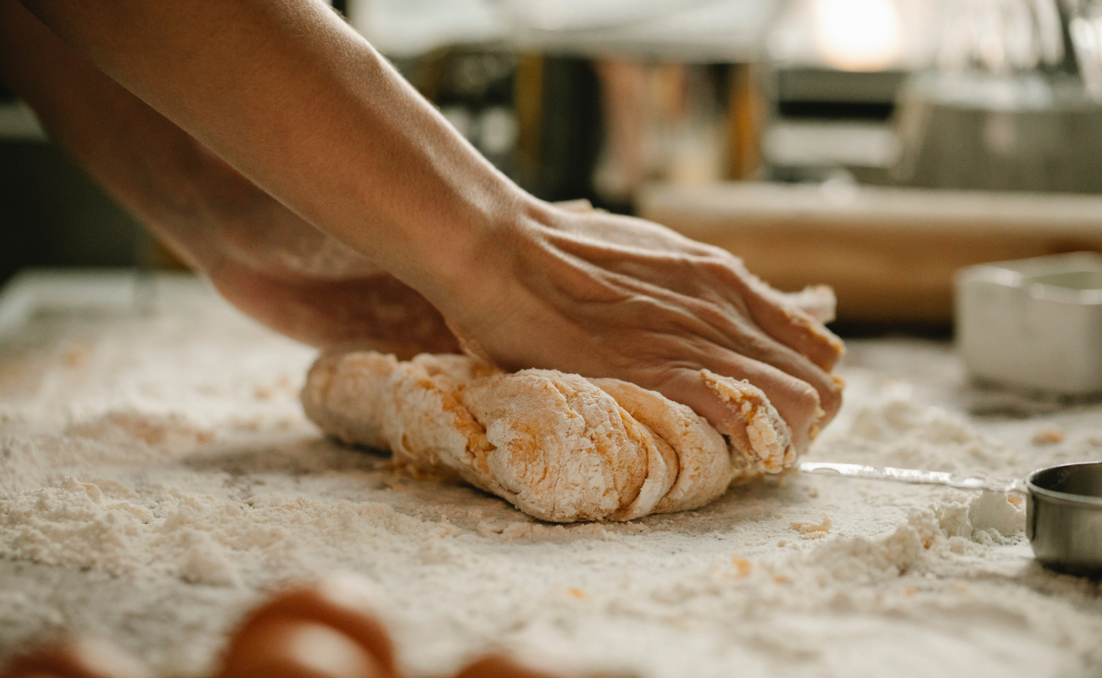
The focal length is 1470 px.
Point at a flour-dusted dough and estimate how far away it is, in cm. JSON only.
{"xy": [547, 431], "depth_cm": 54.9}
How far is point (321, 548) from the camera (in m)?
0.519
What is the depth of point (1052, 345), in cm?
77.4
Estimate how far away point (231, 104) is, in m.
0.539
